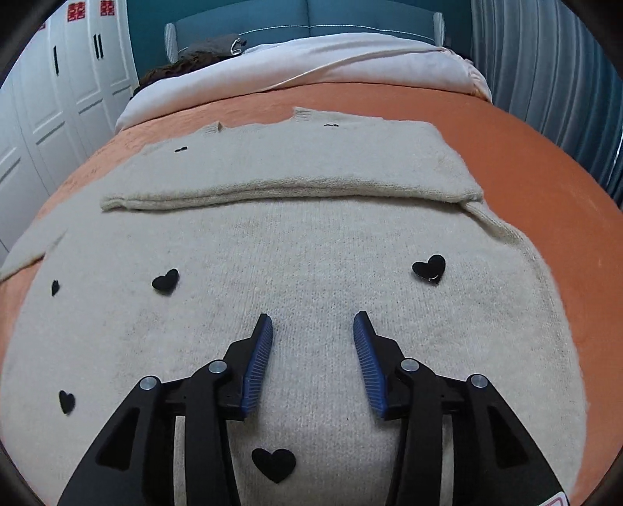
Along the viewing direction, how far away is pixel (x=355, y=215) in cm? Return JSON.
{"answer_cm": 16.6}
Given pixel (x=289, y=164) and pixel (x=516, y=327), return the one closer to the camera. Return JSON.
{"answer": "pixel (x=516, y=327)"}
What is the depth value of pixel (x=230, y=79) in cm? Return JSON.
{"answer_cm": 57.5}
